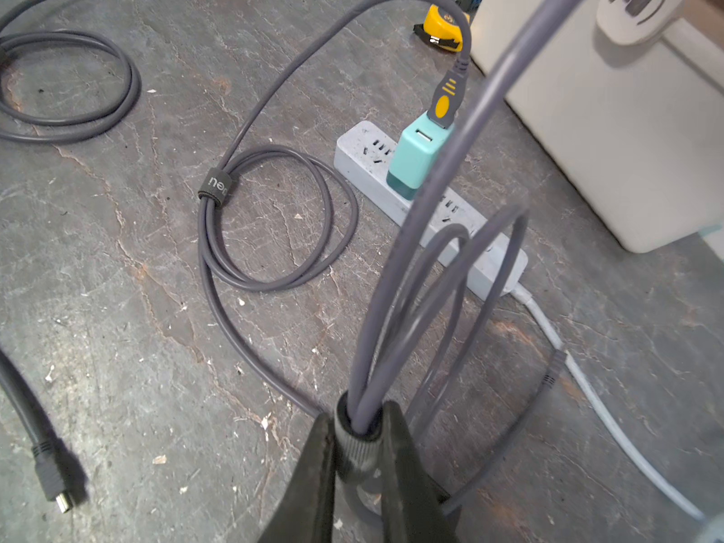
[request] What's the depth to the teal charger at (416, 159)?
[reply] approx. 8.1 in
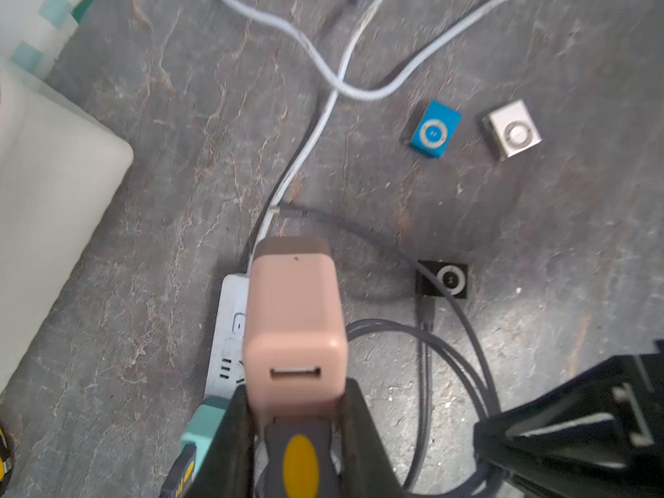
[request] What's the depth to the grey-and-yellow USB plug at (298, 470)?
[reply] approx. 2.6 in
